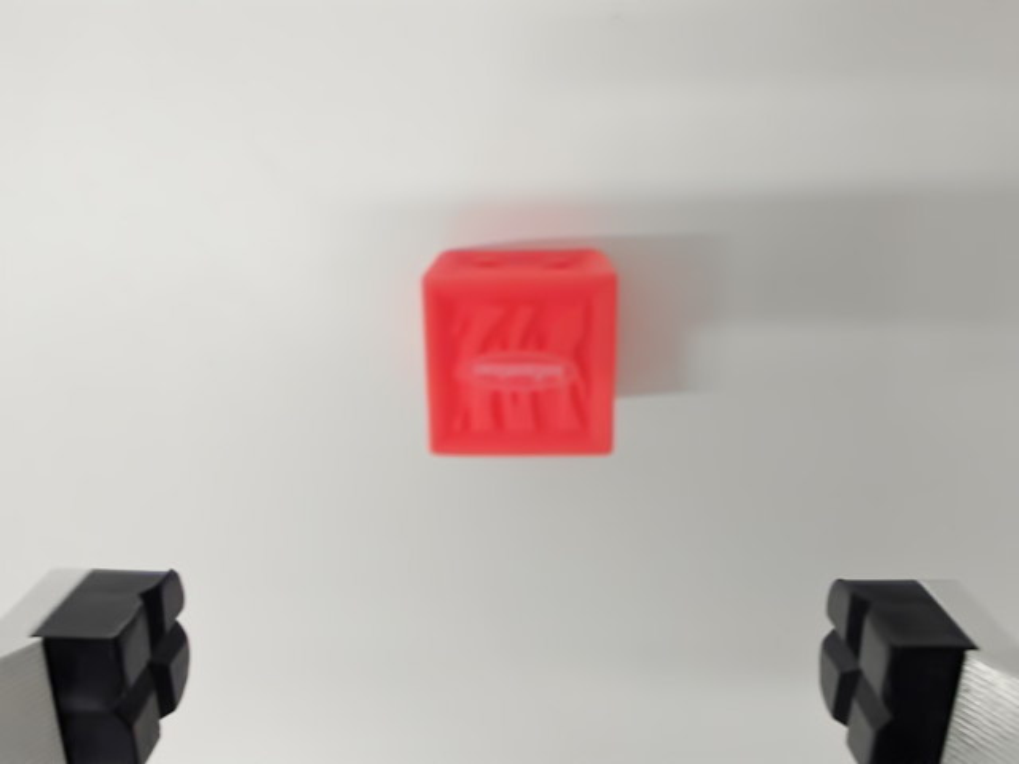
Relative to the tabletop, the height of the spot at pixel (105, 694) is 0.188 m.
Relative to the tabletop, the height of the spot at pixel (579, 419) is 0.051 m.
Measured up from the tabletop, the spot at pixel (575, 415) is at 0.051 m.
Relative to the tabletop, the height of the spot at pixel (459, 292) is 0.051 m.
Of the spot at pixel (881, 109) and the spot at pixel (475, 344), the spot at pixel (475, 344) is higher.
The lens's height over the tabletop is 0.269 m.
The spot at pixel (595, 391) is 0.050 m above the tabletop.
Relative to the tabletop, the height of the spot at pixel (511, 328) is 0.050 m.
